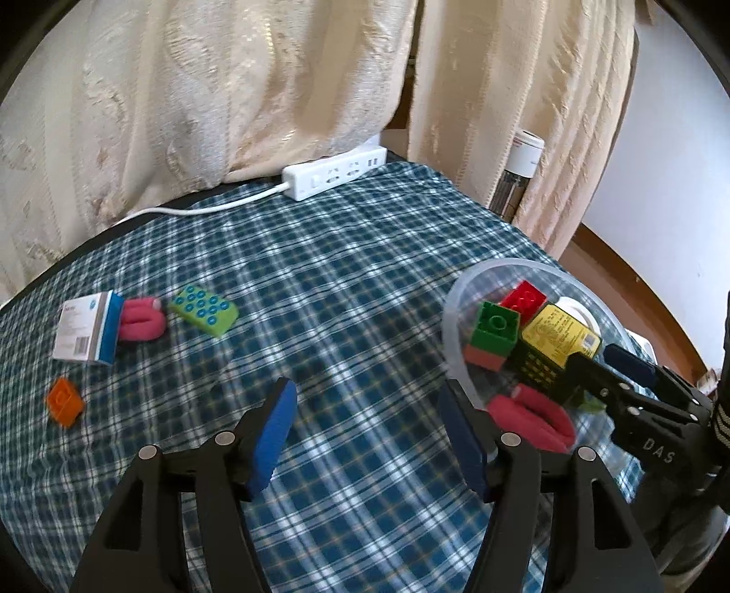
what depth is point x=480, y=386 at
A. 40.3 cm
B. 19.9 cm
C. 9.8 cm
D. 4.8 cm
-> B
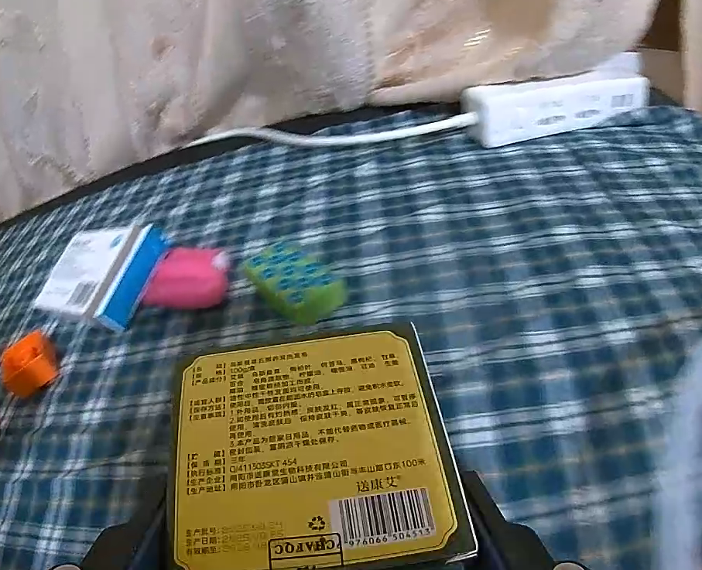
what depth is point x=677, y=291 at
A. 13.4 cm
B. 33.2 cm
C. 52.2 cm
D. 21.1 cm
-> D
